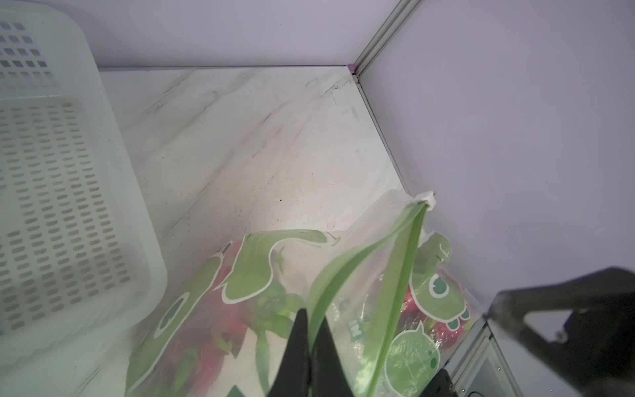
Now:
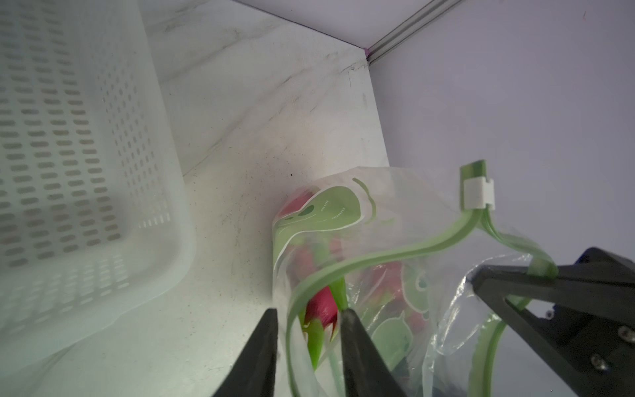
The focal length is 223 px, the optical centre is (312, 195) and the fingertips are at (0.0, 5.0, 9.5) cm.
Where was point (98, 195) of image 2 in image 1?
[111, 248]
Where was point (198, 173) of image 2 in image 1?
[190, 216]
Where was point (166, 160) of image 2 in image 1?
[136, 214]
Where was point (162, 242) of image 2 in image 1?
[146, 278]
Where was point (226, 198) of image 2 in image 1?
[218, 233]
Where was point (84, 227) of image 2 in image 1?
[101, 275]
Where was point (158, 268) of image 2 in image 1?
[138, 300]
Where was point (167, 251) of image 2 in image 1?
[147, 286]
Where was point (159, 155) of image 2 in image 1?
[130, 212]
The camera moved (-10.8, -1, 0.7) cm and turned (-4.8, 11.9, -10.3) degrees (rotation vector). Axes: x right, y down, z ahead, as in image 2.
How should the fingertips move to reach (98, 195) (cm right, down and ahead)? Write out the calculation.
Match in image 1: (111, 248)
Lens distortion: small
Corrected for the turn = (111, 248) rotated by (4.8, -11.9, 10.3) degrees = (2, 189)
Shift in x = 2 - 98 = -96 px
Pixels from centre = 2 - 312 = -310 px
Depth = (focal length × move right - pixels from centre × move ahead) / shift = (223 × (-10.8) - (-310) × 0.7) / (-96) = (-2408.4 - (-217)) / (-96) = -2191.4 / (-96) = 22.8 cm
Right of the camera = (x - centre x) × depth / focal length = (98 - 312) × 22.8 / 223 = -21.9 cm
Down from the camera = (y - centre y) × depth / focal length = (195 - 195) × 22.8 / 223 = 0.0 cm
Offset = (right, down, depth) - fingertips = (-21.9, 0.0, 22.8) - (0.0, 5.0, 9.5) = (-21.9, -5.0, 13.3) cm
Is that point where the fingertips would close? no
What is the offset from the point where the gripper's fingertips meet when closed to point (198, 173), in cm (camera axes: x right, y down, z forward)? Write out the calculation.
Match in image 1: (190, 216)
Lens distortion: small
Corrected for the turn = (190, 216) rotated by (4.8, -11.9, 10.3) degrees = (121, 169)
Shift in x = 121 - 198 = -77 px
Pixels from centre = 121 - 312 = -191 px
Depth = (focal length × move right - pixels from centre × move ahead) / shift = (223 × (-10.8) - (-191) × 0.7) / (-77) = (-2408.4 - (-133.7)) / (-77) = -2274.7 / (-77) = 29.5 cm
Right of the camera = (x - centre x) × depth / focal length = (198 - 312) × 29.5 / 223 = -15.1 cm
Down from the camera = (y - centre y) × depth / focal length = (173 - 195) × 29.5 / 223 = -2.9 cm
Offset = (right, down, depth) - fingertips = (-15.1, -2.9, 29.5) - (0.0, 5.0, 9.5) = (-15.1, -7.9, 20.0) cm
Is that point where the fingertips would close? no
